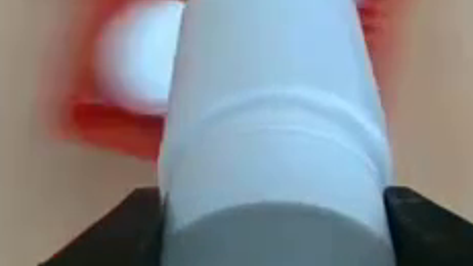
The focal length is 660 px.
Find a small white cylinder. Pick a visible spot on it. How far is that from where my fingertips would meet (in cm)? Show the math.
Where the fingertips would meet: at (267, 215), depth ≈ 10.9 cm
Small white cylinder: at (275, 156), depth ≈ 9.4 cm
Forward = object depth - fingertip depth = 9.4 - 10.9 = -1.5 cm
Right of the fingertips ≈ 0.0 cm
Down from the fingertips ≈ -1.1 cm
Straight-line distance = sqrt(forward^2 + right^2 + down^2) = sqrt((-1.5)^2 + 0.0^2 + (-1.1)^2) = 1.9 cm
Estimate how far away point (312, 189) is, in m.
0.09
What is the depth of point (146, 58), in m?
0.21
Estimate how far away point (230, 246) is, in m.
0.09
